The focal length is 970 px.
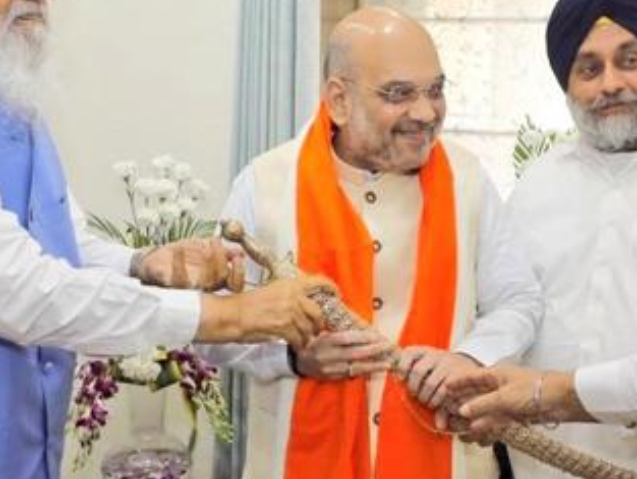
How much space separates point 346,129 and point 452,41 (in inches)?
78.0

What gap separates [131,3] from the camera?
3.96 metres

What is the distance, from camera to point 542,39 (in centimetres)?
385

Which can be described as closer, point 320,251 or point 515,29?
point 320,251

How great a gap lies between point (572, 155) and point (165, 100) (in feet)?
6.66

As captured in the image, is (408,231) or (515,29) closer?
(408,231)

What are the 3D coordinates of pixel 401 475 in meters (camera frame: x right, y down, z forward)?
(0.18, 0.50, 2.04)

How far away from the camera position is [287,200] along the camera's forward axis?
212 cm

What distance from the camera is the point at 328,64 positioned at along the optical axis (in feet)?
7.06

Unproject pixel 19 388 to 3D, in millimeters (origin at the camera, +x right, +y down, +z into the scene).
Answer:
(-497, 248, 1677)

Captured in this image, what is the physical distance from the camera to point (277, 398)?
84.7 inches

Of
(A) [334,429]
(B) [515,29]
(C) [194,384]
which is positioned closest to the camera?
(A) [334,429]

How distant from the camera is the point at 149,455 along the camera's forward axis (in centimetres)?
321

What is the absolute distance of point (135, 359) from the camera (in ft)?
9.91

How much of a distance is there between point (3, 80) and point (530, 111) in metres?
2.60

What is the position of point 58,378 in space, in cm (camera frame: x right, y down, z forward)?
(-47, 25, 180)

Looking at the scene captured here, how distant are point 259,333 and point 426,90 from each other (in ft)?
2.15

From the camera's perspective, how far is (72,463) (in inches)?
157

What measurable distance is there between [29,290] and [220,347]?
68 centimetres

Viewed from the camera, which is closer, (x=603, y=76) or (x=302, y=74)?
(x=603, y=76)

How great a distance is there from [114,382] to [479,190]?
4.80 feet

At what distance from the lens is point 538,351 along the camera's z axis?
7.50 feet

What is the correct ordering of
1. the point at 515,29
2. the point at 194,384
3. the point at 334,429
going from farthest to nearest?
the point at 515,29 → the point at 194,384 → the point at 334,429
